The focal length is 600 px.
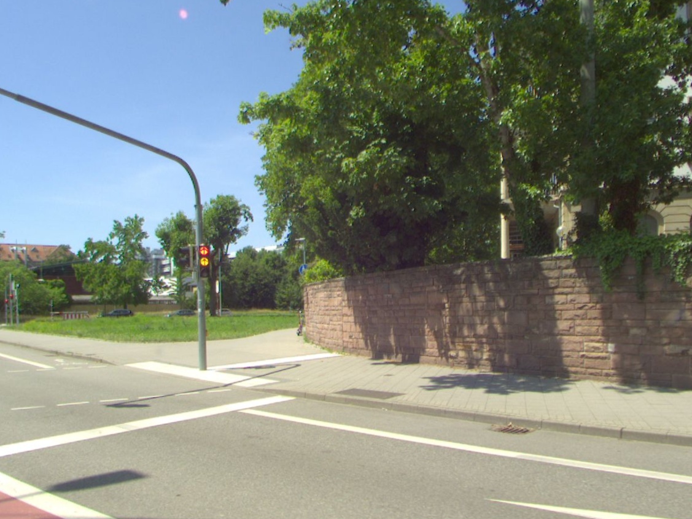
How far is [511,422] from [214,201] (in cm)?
4919

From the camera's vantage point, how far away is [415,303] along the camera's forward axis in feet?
50.1

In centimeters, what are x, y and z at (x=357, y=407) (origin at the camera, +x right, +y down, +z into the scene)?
(19, 235, 978)

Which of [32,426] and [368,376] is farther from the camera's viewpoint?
[368,376]

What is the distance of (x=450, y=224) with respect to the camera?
54.2 feet

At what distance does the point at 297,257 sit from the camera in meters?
46.8

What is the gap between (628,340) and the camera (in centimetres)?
1078

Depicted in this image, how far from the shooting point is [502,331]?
1285 centimetres

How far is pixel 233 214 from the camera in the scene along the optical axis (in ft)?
177

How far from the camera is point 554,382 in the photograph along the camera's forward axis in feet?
37.1

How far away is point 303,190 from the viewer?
35.7 metres

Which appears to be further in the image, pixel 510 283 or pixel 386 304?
pixel 386 304

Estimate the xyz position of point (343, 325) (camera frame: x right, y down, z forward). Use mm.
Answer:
(-80, 2000, 19053)

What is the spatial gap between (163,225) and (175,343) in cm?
3302

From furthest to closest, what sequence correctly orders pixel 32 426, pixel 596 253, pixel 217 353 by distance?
pixel 217 353, pixel 596 253, pixel 32 426

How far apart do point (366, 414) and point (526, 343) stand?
4.76 metres

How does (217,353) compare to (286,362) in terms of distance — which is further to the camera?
(217,353)

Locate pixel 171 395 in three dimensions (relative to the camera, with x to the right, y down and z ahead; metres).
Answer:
(-3.31, 2.46, 11.19)

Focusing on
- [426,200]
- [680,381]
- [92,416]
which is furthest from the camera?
[426,200]

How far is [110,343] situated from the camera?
1004 inches

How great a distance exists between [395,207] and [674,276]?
6492 millimetres

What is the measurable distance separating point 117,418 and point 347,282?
420 inches

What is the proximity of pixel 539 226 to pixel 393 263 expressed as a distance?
425cm
